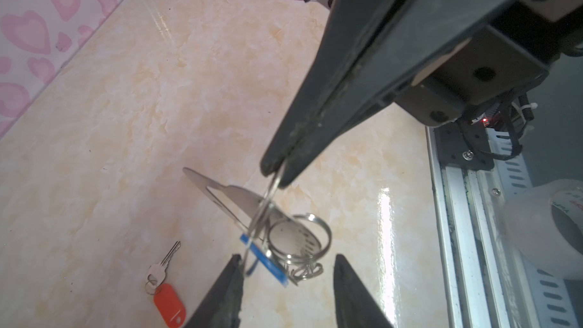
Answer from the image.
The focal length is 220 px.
1. To place the silver key at (157, 272) at the horizontal centre of the image, should we move it left or right? Answer in JSON.
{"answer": "right"}
2. What sideways direction in this view does the red-tagged key at (171, 309) need to be moved for it to be in line with the gripper? Answer in JSON.
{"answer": "right"}
3. which way vertically in the image should the gripper go to back away from the red-tagged key at (171, 309), down or up? Answer in JSON.
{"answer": "up"}
